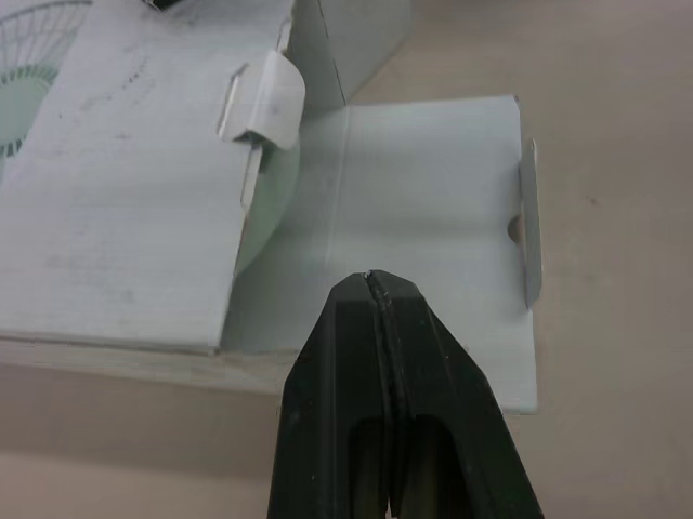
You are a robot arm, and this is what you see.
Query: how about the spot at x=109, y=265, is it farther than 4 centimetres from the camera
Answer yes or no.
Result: Yes.
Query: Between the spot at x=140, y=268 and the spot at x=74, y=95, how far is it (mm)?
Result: It comes to 71 millimetres.
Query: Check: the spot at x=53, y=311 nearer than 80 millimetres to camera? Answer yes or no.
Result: No.
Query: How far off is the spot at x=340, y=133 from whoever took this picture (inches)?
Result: Its depth is about 8.7 inches.
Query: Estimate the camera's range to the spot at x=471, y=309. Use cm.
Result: It's about 17.0 centimetres away.
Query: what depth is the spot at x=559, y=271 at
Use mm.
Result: I'd say 169 millimetres.
